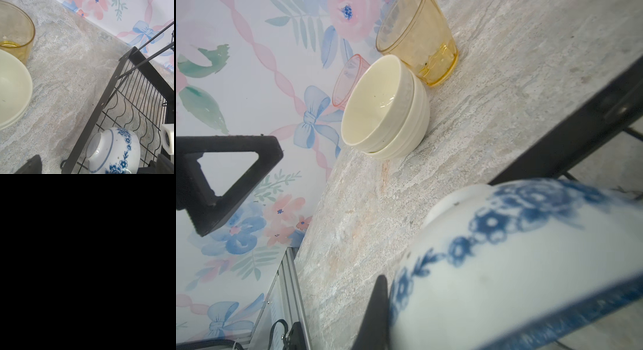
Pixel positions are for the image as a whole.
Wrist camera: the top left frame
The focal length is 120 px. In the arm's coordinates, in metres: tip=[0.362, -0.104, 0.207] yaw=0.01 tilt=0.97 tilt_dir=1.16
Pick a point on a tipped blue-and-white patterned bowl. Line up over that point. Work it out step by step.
Tipped blue-and-white patterned bowl: at (113, 154)
Going straight down, the gripper lands at: (51, 152)
Gap right in the picture ≈ 0.067 m
Gap up in the picture ≈ -0.002 m
Picture right, in the arm's axes = (cos(yaw), sin(yaw)) = (cos(0.01), sin(0.01)) = (1.000, 0.010)
Picture up, in the arm's axes = (-sin(yaw), cos(yaw)) = (-0.010, 1.000)
Move = gap right × picture right + gap up × picture up = 0.067 × (1.000, 0.010) + (-0.002) × (-0.010, 1.000) = (0.067, -0.001) m
New position = tip + move = (0.362, -0.104) + (0.067, -0.001) = (0.429, -0.105) m
Length of the move = √(0.067² + (-0.001)²) = 0.067 m
Lined up before moving (within 0.02 m)? 0.067 ≥ 0.02, so no
